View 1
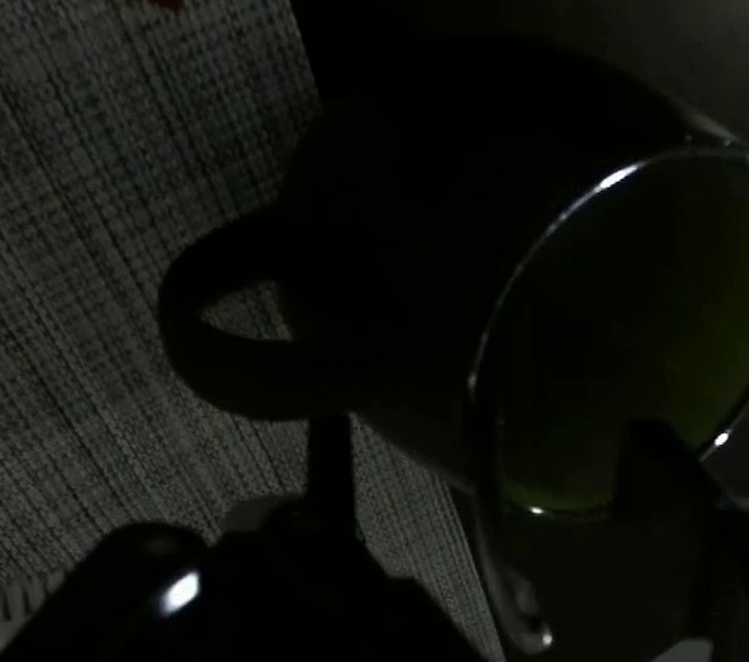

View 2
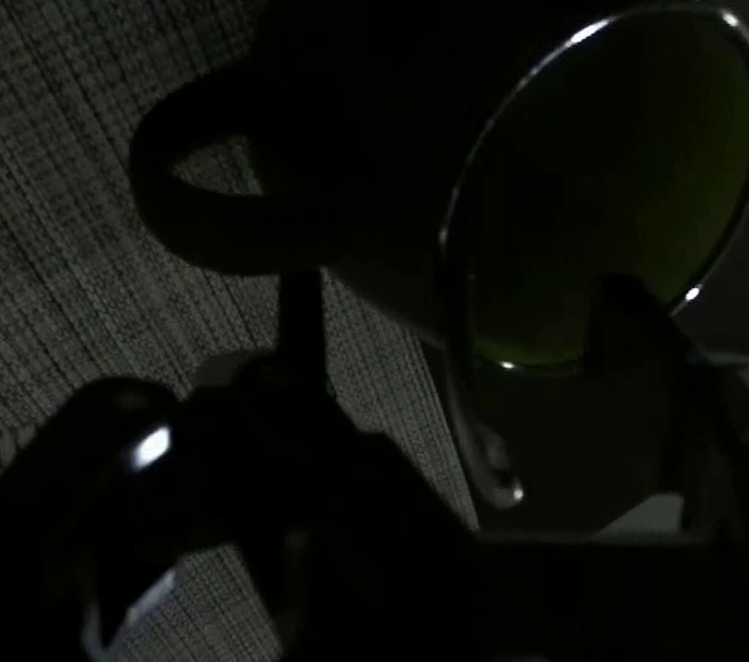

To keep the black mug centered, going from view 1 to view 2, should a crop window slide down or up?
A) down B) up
B
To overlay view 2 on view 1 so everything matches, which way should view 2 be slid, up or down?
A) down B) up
A
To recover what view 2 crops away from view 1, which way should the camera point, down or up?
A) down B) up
B
